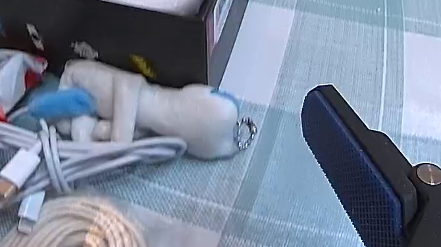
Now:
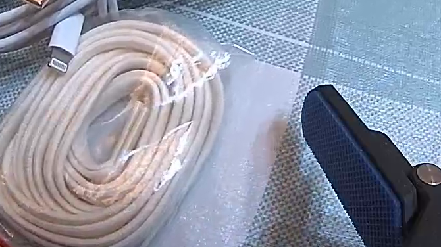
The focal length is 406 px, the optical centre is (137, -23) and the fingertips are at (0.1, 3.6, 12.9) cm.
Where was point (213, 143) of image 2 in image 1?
out of view
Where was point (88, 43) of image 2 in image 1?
[47, 212]
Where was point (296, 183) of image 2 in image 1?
out of view
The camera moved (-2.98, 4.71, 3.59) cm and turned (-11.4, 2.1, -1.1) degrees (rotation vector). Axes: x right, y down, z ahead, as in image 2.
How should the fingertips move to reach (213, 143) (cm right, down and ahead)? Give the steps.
In image 1: out of view, so can't triangulate
Estimated depth ≈ 11.5 cm
Right of the camera ≈ 2.3 cm
Down from the camera ≈ 5.1 cm
Offset = (right, down, depth) - fingertips = (2.3, 5.1, 11.5) - (0.1, 3.6, 12.9) = (2.2, 1.5, -1.4) cm
Between the fingers? maybe
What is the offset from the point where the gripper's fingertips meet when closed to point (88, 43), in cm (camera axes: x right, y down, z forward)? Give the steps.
In image 1: (47, 212)
Lens distortion: too large to triangulate
Estimated depth ≈ 12.8 cm
Right of the camera = (x - centre x) · depth / focal length = (88 - 137) · 12.8 / 406 = -1.5 cm
Down from the camera = (y - centre y) · depth / focal length = (43 - (-23)) · 12.8 / 406 = 2.1 cm
Offset = (right, down, depth) - fingertips = (-1.5, 2.1, 12.8) - (0.1, 3.6, 12.9) = (-1.6, -1.5, -0.1) cm
Between the fingers? maybe
